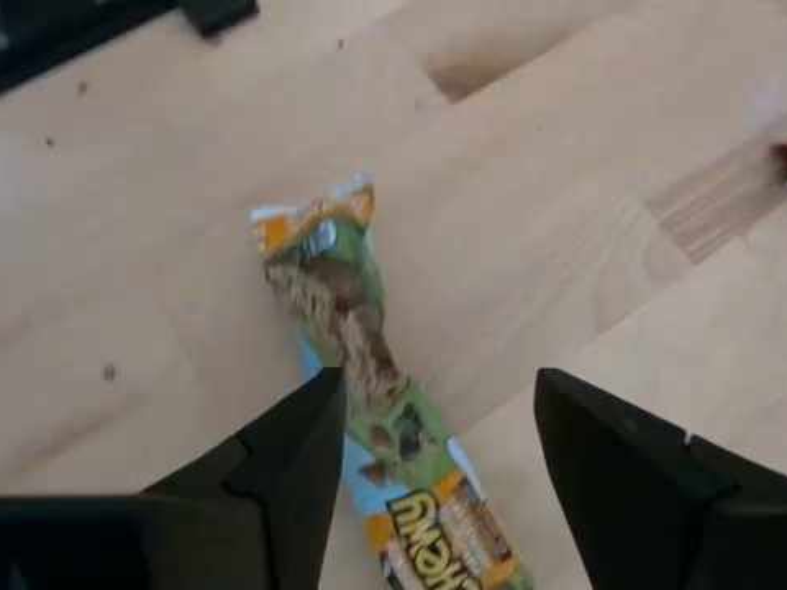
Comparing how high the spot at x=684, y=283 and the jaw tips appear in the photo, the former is higher.
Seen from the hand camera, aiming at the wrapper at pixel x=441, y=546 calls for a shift down.
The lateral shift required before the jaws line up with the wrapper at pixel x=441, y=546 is 0.3 cm right.
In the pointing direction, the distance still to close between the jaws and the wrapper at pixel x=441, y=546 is 1.0 cm.
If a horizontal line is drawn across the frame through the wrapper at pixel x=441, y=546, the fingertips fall above it.
